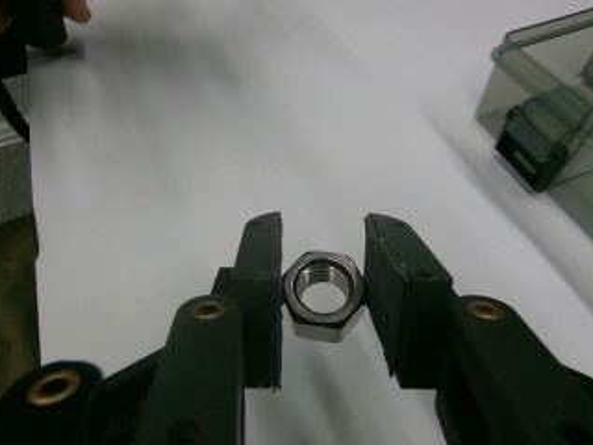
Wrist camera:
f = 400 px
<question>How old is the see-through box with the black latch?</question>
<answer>Can't tell from the photo.</answer>
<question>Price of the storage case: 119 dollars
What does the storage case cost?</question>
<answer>The storage case costs 119 dollars.</answer>
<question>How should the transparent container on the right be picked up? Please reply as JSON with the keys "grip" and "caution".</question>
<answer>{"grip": "hold it by its sides, keeping it level", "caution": "check the black latch is closed before lifting"}</answer>
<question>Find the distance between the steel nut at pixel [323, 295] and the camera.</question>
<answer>14.1 centimeters</answer>
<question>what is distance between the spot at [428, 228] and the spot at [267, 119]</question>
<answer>9.3 centimeters</answer>
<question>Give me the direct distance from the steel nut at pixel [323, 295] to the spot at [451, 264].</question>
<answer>5.0 centimeters</answer>
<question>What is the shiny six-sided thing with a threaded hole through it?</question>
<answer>It is a metal hex nut.</answer>
